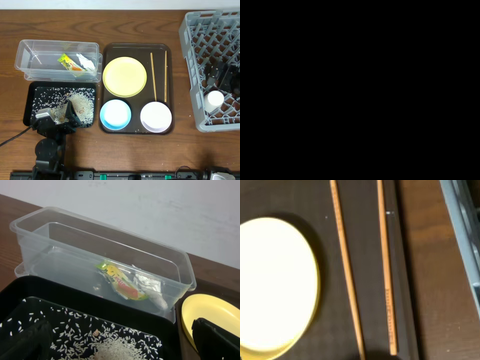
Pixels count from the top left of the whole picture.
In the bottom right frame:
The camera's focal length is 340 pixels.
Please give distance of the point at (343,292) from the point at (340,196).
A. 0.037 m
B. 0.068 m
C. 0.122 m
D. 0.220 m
C

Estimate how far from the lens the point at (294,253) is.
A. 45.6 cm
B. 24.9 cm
A

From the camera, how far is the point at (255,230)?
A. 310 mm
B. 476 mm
B

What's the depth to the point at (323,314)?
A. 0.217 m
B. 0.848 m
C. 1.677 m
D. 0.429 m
D

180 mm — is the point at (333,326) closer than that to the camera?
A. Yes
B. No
B

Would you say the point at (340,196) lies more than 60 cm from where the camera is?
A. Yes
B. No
B

